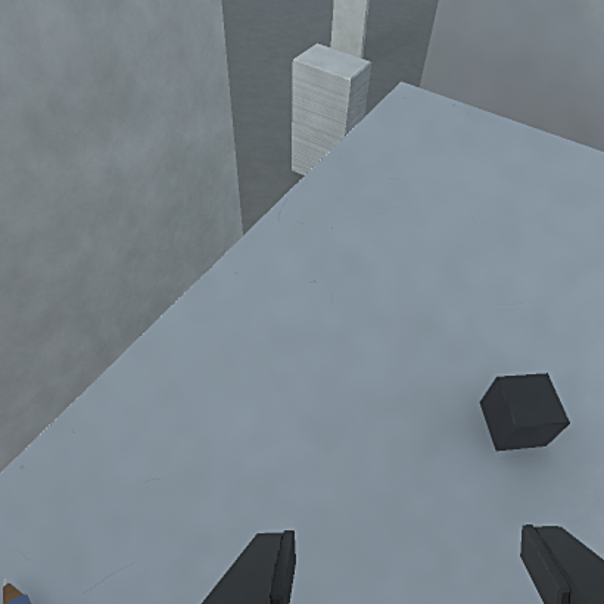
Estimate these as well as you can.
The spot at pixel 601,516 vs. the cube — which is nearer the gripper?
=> cube
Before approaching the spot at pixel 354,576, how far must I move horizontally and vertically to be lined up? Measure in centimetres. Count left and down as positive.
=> +0.9, +11.7
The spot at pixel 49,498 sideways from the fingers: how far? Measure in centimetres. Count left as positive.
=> +16.8
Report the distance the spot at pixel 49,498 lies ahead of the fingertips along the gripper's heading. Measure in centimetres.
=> 14.5
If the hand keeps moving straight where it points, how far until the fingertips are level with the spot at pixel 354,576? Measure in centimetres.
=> 12.9
